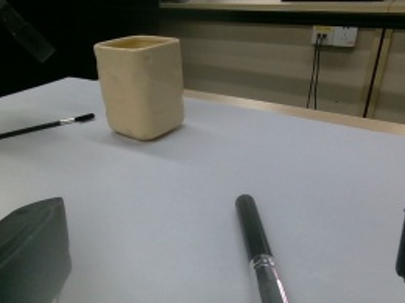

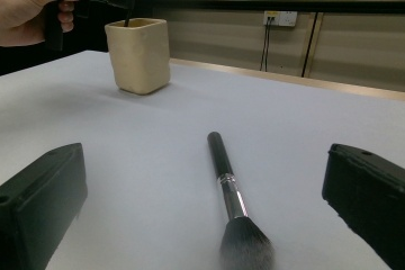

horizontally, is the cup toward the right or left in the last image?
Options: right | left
left
